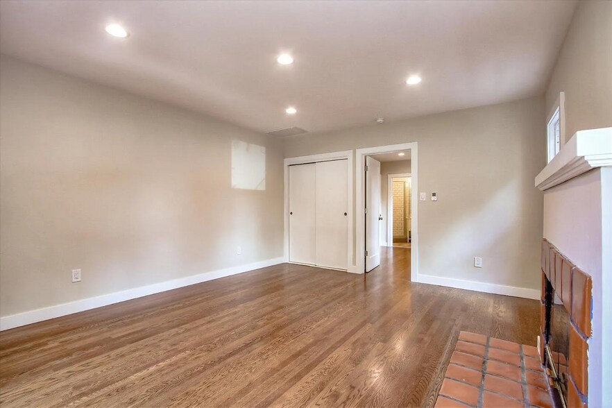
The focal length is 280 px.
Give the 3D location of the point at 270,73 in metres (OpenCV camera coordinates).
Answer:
(-0.34, -1.25, 2.70)

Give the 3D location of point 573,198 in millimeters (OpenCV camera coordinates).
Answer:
(1018, -22, 1068)

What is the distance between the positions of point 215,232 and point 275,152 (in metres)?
1.93

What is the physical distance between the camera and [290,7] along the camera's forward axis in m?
1.80

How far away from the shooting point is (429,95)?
10.6 feet

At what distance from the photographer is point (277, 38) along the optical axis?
2129mm

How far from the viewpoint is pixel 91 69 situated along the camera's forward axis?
104 inches

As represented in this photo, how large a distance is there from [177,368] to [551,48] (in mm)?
3674

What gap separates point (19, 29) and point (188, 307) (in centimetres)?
270

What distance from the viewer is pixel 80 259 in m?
2.86

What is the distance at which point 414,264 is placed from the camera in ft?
13.1

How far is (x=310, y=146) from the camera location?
201 inches

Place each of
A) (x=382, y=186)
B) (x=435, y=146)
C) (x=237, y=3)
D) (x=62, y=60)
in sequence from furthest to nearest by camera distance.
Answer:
(x=382, y=186), (x=435, y=146), (x=62, y=60), (x=237, y=3)

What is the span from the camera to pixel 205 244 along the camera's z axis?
4027 millimetres

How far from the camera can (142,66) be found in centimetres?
259

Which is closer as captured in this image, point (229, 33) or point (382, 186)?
point (229, 33)

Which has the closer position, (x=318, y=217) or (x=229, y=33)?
(x=229, y=33)

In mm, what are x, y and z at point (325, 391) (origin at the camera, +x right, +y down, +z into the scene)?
(110, 1078, 1618)

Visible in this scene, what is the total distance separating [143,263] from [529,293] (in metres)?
4.56

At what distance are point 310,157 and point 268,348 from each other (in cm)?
355

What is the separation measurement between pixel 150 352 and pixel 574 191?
2.64 m

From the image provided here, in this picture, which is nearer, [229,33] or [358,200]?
[229,33]

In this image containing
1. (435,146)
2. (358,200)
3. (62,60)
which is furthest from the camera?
(358,200)
